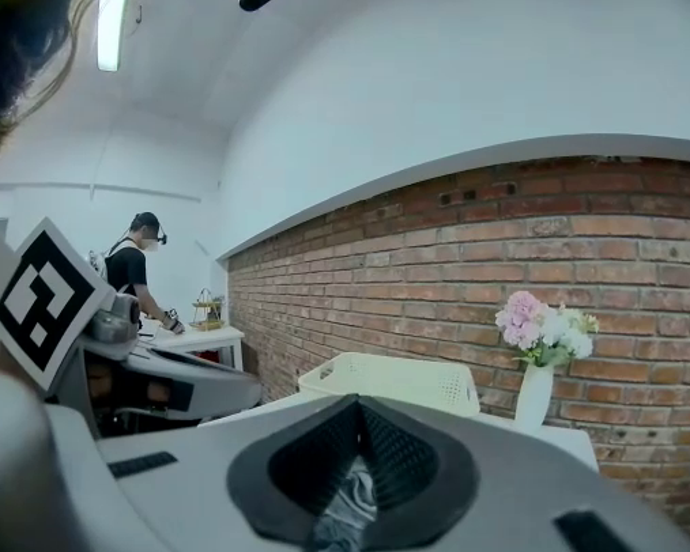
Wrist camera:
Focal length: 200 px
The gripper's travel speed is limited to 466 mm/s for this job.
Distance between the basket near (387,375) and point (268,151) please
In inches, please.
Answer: ~55.7in.
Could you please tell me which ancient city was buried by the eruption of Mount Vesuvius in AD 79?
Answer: The Roman city of Pompeii was buried by that eruption.
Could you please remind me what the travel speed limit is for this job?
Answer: 466 mm/s
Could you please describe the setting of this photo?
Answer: It is an indoor room with white walls, one of which has exposed red brick on its lower part.
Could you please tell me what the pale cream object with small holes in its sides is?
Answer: A plastic basket
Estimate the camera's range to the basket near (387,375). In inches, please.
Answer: ~21.0in.
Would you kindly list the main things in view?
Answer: There is a basket, a white vase of flowers, a person in a cap, a black and white marker, some fabric and a table.
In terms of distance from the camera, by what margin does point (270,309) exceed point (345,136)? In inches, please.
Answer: ~25.6in.
